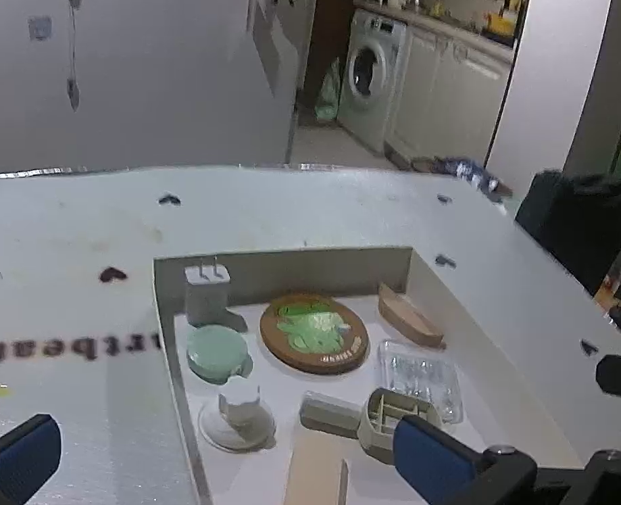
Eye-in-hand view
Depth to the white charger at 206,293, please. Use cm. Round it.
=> 42 centimetres, roughly.
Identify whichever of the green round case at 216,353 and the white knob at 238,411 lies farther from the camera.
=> The more distant is the green round case.
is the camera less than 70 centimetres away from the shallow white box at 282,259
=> yes
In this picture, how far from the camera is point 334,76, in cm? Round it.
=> Roughly 335 centimetres.
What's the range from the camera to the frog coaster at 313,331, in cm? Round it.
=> Somewhere near 44 centimetres.
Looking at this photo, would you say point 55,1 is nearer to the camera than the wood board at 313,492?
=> no
